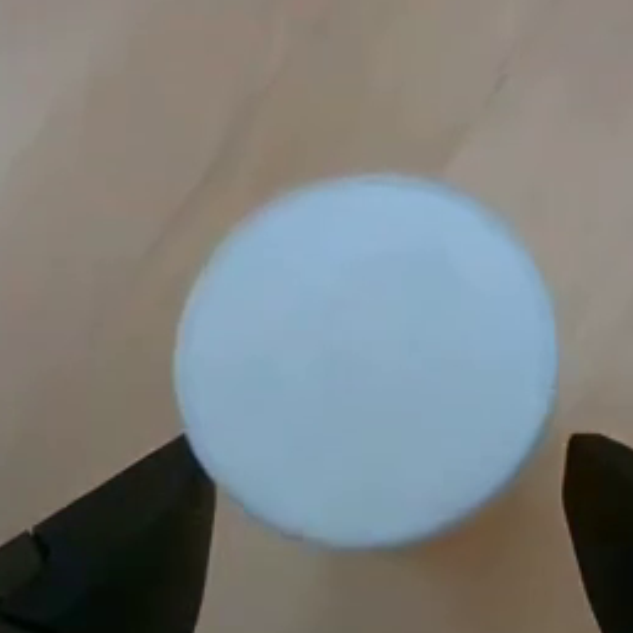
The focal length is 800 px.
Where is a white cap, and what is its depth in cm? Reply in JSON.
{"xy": [368, 331], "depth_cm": 8.9}
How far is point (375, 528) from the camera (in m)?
0.085
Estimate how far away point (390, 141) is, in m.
0.170
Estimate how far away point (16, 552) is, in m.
0.070
